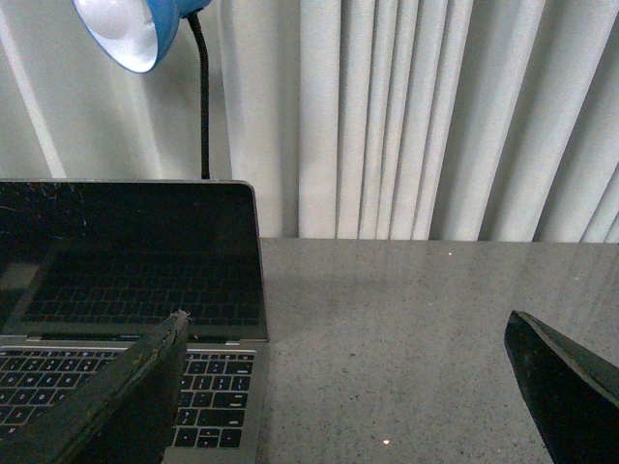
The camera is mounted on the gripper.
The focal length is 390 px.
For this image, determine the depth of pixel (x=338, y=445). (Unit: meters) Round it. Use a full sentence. Seen from the camera, pixel (x=338, y=445) lies at a depth of 0.33 m.
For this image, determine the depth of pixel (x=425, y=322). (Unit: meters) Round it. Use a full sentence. Seen from the camera, pixel (x=425, y=322) lies at a depth of 0.47 m.
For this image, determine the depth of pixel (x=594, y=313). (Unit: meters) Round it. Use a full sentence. Seen from the camera, pixel (x=594, y=313) lies at a depth of 0.48 m.
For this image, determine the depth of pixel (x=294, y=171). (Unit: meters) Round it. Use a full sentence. Seen from the camera, pixel (x=294, y=171) lies at a depth of 0.60 m.
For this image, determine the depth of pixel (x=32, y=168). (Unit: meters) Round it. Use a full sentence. Seen from the camera, pixel (x=32, y=168) lies at a depth of 0.60 m.
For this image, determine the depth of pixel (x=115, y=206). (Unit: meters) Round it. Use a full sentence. Seen from the camera, pixel (x=115, y=206) lies at a depth of 0.30 m.
